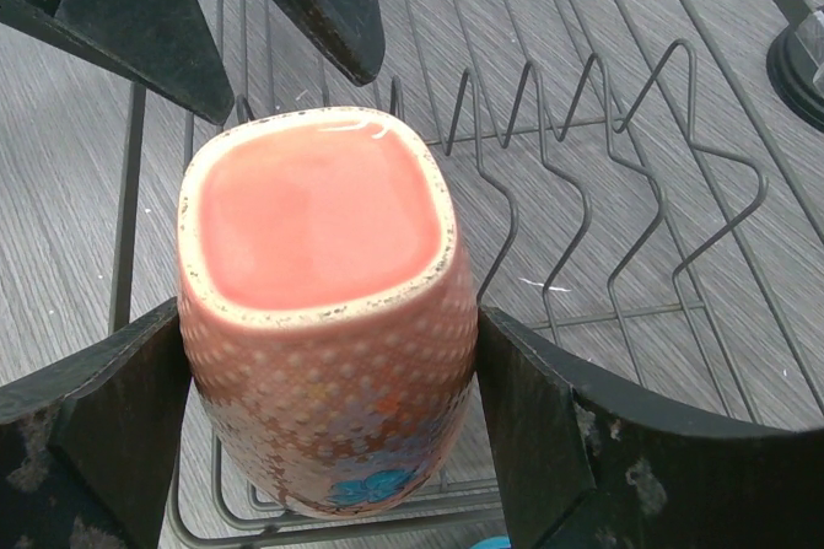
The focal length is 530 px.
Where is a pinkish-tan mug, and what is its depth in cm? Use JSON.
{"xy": [329, 300], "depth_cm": 8.3}
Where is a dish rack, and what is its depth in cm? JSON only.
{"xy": [452, 502], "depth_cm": 22.6}
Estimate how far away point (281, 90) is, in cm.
34.1
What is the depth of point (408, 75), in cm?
34.1
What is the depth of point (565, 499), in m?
0.085
